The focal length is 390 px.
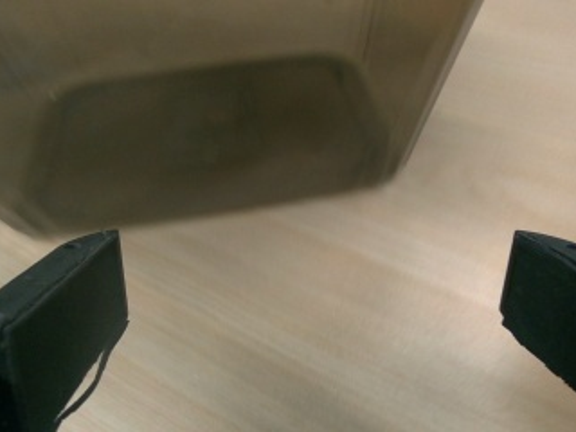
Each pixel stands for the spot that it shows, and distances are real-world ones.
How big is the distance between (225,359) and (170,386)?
22 millimetres

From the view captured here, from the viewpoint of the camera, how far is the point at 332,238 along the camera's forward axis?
6.95 inches

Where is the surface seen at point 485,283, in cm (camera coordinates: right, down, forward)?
(8.1, 2.8, 16.2)

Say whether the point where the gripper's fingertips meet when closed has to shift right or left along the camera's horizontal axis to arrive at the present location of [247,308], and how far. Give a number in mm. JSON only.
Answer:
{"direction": "left", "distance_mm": 22}

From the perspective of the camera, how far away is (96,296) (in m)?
0.073

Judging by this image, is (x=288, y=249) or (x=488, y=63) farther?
(x=488, y=63)

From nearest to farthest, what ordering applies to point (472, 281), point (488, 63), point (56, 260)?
1. point (56, 260)
2. point (472, 281)
3. point (488, 63)

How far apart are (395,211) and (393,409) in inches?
3.37

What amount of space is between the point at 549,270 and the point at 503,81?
0.207m

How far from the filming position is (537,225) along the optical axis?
178mm

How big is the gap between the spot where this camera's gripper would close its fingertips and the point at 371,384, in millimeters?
65

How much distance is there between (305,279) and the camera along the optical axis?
0.165 m

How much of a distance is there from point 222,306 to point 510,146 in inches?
6.64

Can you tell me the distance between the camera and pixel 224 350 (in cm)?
14.8

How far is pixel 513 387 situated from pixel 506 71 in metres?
0.196

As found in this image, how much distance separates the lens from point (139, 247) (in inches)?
6.91

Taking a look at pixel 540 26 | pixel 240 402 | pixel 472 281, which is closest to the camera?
pixel 240 402

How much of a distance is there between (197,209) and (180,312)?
49 millimetres

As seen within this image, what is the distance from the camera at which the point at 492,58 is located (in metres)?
0.256

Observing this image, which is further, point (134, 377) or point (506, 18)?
point (506, 18)

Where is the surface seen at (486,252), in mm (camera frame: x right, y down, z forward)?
(86, 16, 170)

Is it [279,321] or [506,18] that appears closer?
[279,321]

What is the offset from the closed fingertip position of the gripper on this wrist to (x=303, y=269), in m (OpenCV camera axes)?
(0.000, 0.016, 0.055)

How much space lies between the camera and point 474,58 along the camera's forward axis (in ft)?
0.842

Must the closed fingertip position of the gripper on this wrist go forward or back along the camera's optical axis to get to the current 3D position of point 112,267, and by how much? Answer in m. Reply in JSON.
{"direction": "back", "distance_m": 0.034}

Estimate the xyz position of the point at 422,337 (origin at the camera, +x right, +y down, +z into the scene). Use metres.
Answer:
(0.051, 0.046, 0.149)

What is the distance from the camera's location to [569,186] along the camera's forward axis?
0.627 feet
